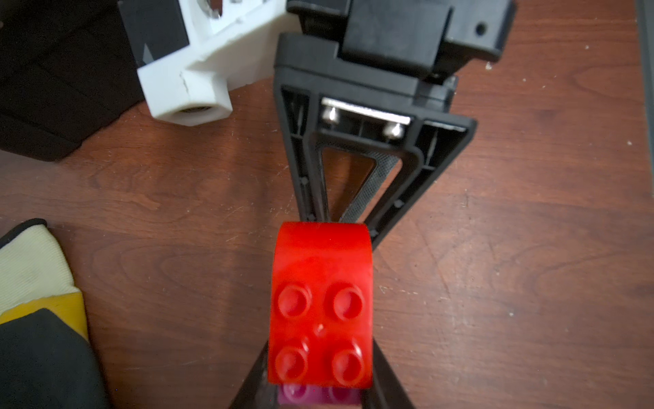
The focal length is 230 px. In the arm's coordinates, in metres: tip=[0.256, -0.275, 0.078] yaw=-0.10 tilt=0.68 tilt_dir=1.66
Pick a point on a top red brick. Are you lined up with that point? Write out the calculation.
Top red brick: pixel (320, 283)
Spot straight below the gripper: (322, 340)
Offset right in the picture ≈ 0.004 m
Offset up in the picture ≈ 0.024 m
Picture right, in the arm's axes = (cos(yaw), sin(yaw)) = (cos(-0.10), sin(-0.10)) = (0.995, -0.100)
Picture up, in the arm's axes = (-sin(yaw), cos(yaw)) = (0.100, 0.995)
Move = offset right · picture right + offset up · picture up = 0.004 · (0.995, -0.100) + 0.024 · (0.100, 0.995) = (0.006, 0.023) m
Goal = tip + move = (0.256, -0.275) + (0.006, 0.023) = (0.262, -0.252) m
Length of the move = √(0.006² + 0.023²) = 0.024 m
Lined up (within 0.02 m)? 0.024 ≥ 0.02, so no
